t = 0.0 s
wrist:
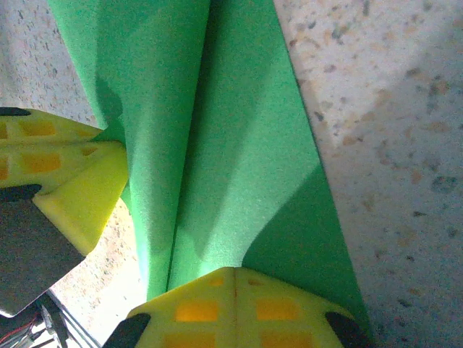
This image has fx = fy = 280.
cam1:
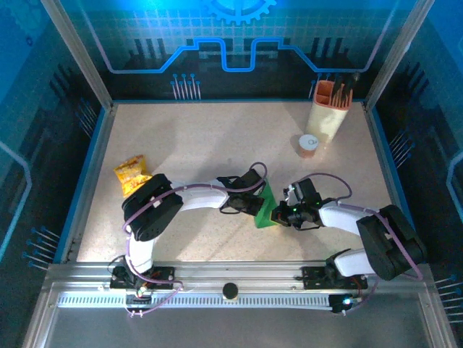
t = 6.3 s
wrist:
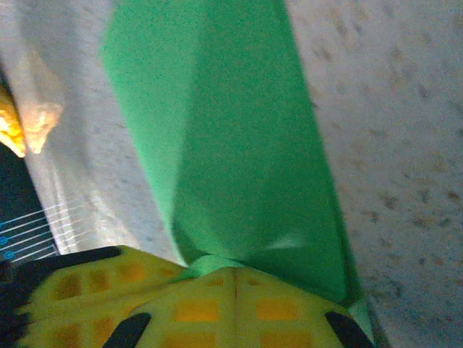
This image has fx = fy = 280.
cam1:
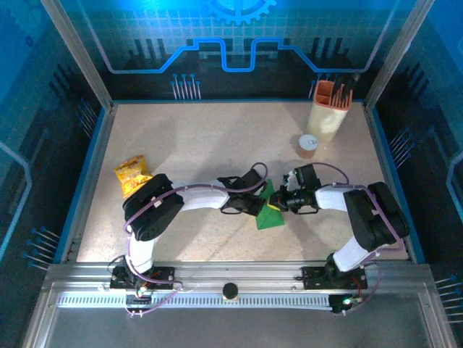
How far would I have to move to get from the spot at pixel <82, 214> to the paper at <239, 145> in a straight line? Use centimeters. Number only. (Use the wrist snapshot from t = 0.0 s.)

5.6

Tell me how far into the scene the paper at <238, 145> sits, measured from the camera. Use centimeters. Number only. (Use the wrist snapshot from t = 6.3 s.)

8.4

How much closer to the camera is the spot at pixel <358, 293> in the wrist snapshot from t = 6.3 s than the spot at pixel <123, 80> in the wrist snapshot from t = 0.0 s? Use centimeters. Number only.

2.8

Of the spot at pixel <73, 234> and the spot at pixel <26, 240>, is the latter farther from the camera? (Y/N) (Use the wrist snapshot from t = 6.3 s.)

Y.

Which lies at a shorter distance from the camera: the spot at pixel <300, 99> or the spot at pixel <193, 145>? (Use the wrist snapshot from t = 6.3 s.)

spot at pixel <300, 99>

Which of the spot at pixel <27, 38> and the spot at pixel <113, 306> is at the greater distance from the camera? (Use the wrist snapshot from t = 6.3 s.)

spot at pixel <27, 38>

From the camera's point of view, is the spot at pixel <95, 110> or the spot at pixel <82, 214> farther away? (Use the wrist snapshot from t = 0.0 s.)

spot at pixel <95, 110>

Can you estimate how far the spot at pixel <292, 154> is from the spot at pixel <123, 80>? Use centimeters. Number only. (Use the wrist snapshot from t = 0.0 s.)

6.5

